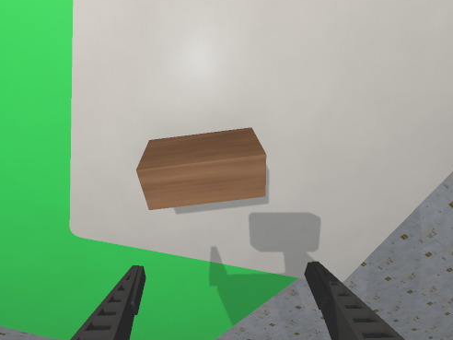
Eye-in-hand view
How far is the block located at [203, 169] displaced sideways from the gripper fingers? Should be 11 millimeters left.
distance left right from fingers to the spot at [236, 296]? Close to 37 millimeters right.
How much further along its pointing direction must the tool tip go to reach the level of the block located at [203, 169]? 89 millimeters from the fingertips.
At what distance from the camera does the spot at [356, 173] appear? Around 273 millimeters.
